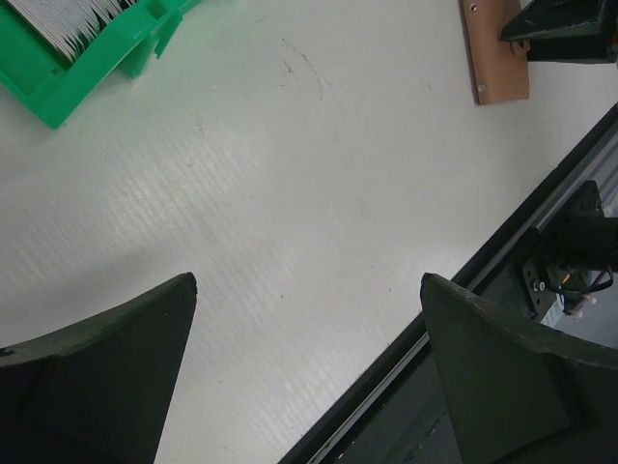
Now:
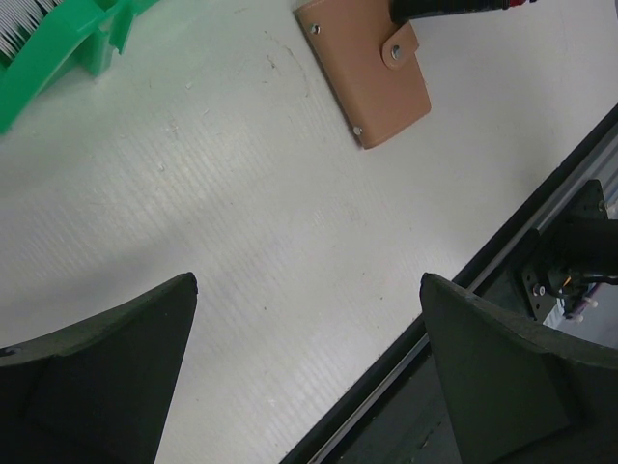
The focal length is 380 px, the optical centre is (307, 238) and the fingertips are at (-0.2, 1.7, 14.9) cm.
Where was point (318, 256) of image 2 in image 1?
[331, 248]
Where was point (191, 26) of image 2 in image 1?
[218, 34]
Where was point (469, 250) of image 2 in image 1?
[471, 247]
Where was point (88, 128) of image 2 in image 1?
[125, 125]
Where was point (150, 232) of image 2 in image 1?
[178, 222]
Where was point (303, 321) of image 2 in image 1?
[317, 309]
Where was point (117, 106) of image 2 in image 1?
[151, 106]
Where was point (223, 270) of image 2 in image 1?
[244, 259]
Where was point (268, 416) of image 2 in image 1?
[285, 399]
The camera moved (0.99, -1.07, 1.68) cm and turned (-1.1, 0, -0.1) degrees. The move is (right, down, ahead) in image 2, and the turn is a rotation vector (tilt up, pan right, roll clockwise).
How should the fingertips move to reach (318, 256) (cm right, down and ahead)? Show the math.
In image 1: (331, 248)
Lens distortion: small
With the camera's turn undone = (331, 248) rotated by (1.1, 0, 0.1) degrees = (331, 241)
Shift in y = 241 - 256 = -15 px
Pixels from centre = 241 - 238 = 3 px
Depth = (focal length × move down - pixels from centre × move ahead) / shift = (380 × (-1.07) - 3 × 1.68) / (-15) = (-406.6 - 5.04) / (-15) = -411.64 / (-15) = 27.4 cm
Right of the camera = (x - centre x) × depth / focal length = (318 - 307) × 27.4 / 380 = 0.8 cm
Down from the camera = (y - centre y) × depth / focal length = (256 - 238) × 27.4 / 380 = 1.3 cm
Offset = (right, down, depth) - fingertips = (0.8, 1.3, 27.4) - (-0.2, 1.7, 14.9) = (1.0, -0.4, 12.5) cm
Between the fingers? no
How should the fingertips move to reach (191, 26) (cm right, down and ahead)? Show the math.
In image 1: (218, 34)
Lens distortion: small
With the camera's turn undone = (218, 34) rotated by (1.1, 0, 0.1) degrees = (217, 24)
Shift in x = 217 - 191 = 26 px
Pixels from centre = 217 - 307 = -90 px
Depth = (focal length × move right - pixels from centre × move ahead) / shift = (380 × 0.99 - (-90) × 1.68) / 26 = (376.2 - (-151.2)) / 26 = 527.4 / 26 = 20.3 cm
Right of the camera ≈ -6.2 cm
Down from the camera ≈ -11.5 cm
Offset = (right, down, depth) - fingertips = (-6.2, -11.5, 20.3) - (-0.2, 1.7, 14.9) = (-6.0, -13.2, 5.4) cm
Between the fingers? no
